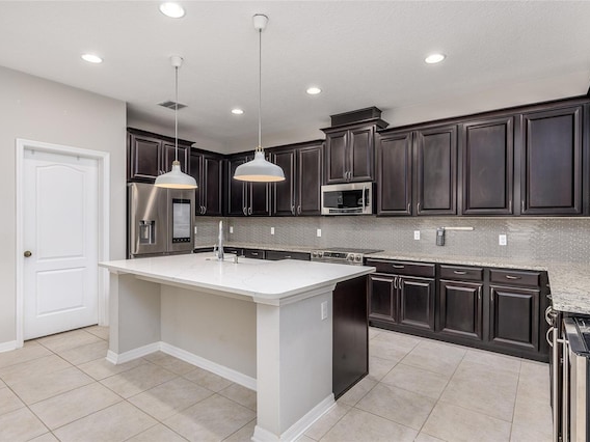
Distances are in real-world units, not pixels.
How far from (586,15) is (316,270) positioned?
2.63 metres

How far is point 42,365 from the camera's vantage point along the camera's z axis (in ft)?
9.97

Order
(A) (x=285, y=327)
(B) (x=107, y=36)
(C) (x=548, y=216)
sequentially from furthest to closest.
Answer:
(C) (x=548, y=216), (B) (x=107, y=36), (A) (x=285, y=327)

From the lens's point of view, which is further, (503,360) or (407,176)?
(407,176)

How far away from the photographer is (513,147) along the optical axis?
3432mm

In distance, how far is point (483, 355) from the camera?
3320 mm

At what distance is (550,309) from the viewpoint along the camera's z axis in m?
2.03

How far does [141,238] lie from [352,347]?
308cm

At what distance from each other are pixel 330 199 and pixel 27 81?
3600 millimetres

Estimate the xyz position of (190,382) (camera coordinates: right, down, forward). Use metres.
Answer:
(-0.83, 1.29, 2.73)

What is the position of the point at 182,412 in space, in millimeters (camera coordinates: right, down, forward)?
(-761, 1296, 2313)

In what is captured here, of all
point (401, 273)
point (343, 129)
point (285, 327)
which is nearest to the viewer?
point (285, 327)

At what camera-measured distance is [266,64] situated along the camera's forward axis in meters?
3.22

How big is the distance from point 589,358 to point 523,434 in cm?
115

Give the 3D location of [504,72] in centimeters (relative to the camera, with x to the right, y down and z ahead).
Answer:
(203, -145, 331)

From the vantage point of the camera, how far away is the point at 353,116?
15.0ft

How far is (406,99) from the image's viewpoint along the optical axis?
412 cm

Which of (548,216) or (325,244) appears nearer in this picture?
(548,216)

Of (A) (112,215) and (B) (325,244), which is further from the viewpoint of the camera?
(B) (325,244)

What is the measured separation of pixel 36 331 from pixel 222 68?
3.44m

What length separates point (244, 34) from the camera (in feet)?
8.87

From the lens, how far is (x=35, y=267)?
12.2ft

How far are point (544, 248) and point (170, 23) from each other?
4051 millimetres
